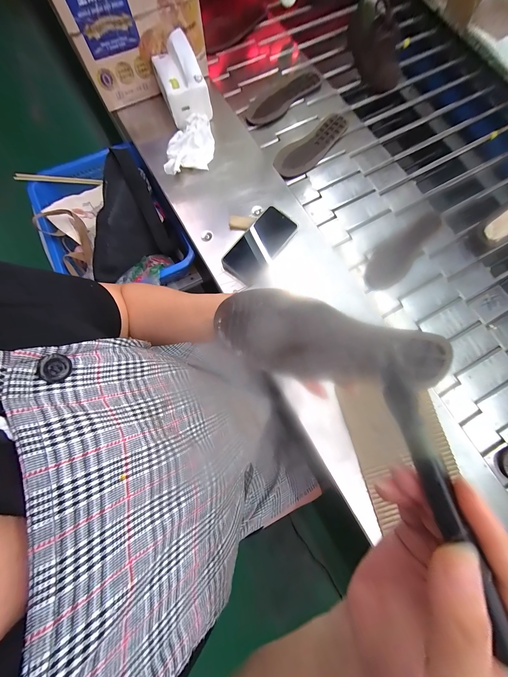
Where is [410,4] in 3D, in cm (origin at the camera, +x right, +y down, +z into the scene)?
(49.2, -105.4, 73.1)

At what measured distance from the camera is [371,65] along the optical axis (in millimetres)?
671

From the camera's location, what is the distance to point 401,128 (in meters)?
0.641

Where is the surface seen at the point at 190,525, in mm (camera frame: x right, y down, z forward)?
(-50, 148, 184)

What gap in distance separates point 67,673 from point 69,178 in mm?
871

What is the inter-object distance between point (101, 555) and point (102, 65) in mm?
845

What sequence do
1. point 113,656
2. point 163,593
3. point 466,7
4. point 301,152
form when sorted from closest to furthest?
point 113,656 < point 163,593 < point 301,152 < point 466,7

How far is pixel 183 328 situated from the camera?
0.285 m

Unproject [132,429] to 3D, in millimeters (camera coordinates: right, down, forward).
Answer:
(-91, 67, 173)

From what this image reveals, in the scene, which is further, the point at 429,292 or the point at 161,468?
the point at 429,292

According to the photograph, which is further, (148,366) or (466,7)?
(466,7)

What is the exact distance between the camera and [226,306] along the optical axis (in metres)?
0.209

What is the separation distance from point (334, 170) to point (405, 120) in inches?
11.73

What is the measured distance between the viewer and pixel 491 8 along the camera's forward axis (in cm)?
70.4

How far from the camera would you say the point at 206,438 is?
229mm

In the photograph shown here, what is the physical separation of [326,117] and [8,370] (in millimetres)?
862

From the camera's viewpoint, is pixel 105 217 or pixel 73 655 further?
pixel 105 217

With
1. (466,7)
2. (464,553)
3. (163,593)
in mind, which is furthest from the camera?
(466,7)

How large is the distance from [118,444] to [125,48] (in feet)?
2.620

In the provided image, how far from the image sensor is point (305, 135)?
616 mm

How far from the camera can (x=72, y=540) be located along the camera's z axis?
13.3cm

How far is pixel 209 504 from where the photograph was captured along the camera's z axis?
0.199 metres

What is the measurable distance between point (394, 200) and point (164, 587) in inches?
30.65
